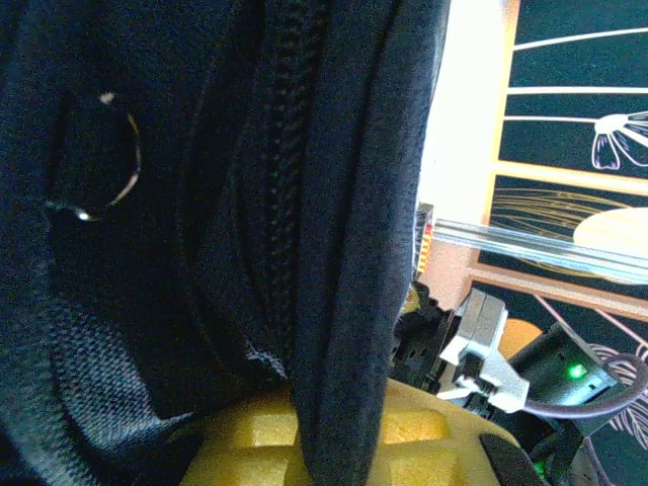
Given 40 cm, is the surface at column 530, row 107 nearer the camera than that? no
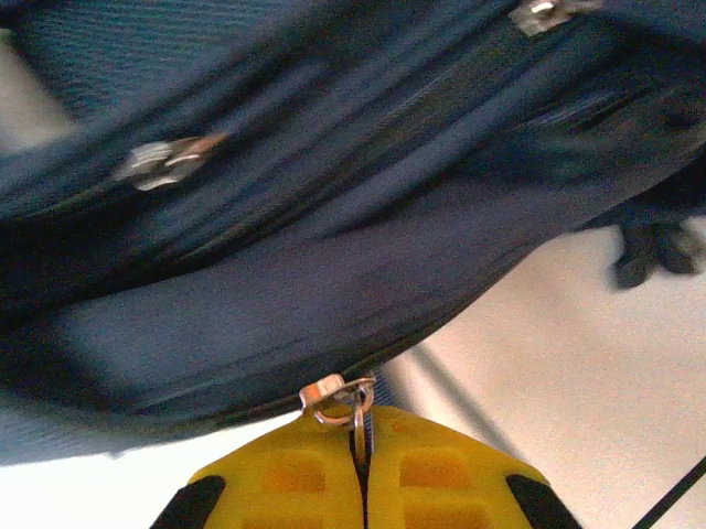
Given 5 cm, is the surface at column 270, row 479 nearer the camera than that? no
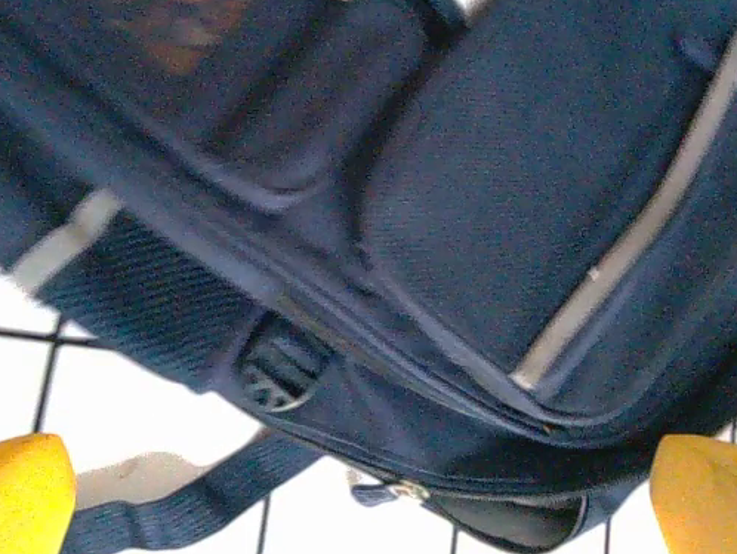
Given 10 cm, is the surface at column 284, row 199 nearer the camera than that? no
